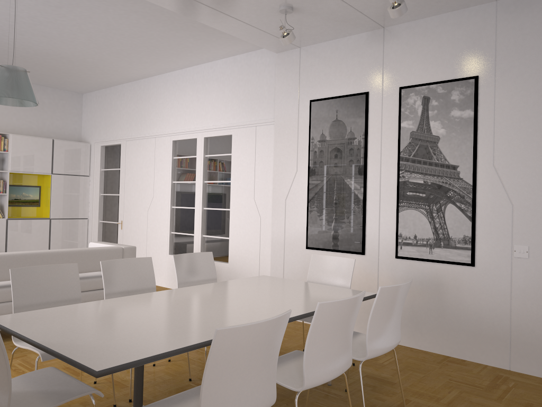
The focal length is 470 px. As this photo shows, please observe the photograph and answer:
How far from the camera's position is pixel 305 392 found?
3525 mm

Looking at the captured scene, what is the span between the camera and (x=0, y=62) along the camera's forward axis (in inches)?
291

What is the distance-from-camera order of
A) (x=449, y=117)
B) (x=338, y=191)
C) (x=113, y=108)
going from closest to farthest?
(x=449, y=117) → (x=338, y=191) → (x=113, y=108)

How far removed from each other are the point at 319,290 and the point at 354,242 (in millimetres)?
1480

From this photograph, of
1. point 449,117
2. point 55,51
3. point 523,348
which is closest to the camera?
point 523,348

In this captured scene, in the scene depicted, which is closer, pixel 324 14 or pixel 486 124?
pixel 486 124

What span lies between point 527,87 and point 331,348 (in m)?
3.05

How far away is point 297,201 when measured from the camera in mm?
5709

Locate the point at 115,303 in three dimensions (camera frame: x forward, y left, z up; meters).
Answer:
(3.12, 1.03, -0.73)

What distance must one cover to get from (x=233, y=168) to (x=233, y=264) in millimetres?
1354

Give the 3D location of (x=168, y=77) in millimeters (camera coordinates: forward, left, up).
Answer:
(7713, 1692, 1913)

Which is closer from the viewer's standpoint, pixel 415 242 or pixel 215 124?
pixel 415 242

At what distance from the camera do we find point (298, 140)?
5742 mm

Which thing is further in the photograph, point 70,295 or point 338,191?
point 338,191

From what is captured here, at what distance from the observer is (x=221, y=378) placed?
75.6 inches

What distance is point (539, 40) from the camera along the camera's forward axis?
13.4 ft

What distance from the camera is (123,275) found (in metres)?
3.80

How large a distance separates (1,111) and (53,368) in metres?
7.21

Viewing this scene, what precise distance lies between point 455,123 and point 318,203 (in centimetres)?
176

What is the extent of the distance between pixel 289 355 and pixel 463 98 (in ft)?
9.81

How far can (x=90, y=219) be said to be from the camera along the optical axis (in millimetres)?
9167

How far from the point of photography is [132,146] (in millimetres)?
8308

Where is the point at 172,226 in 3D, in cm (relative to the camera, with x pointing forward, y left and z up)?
(759, 160, -52)
